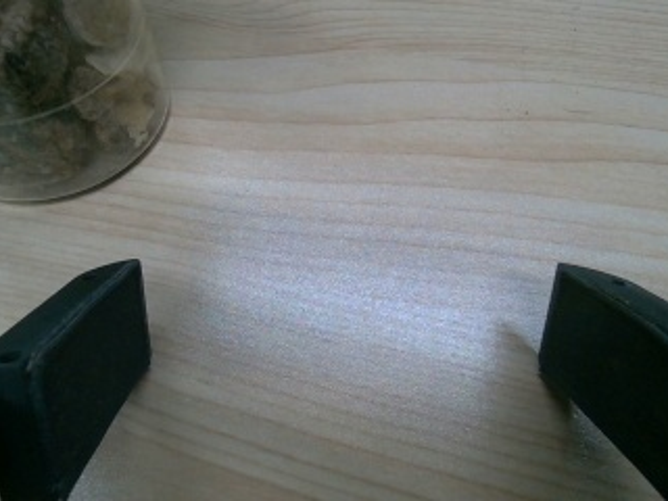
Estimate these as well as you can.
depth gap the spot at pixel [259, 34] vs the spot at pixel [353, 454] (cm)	6.0
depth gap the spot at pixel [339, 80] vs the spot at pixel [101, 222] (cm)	2.9
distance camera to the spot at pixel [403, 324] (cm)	10.2
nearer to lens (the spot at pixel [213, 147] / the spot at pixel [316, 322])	spot at pixel [316, 322]
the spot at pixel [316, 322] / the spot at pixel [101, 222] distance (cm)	6.0
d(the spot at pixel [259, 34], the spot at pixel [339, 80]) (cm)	3.4
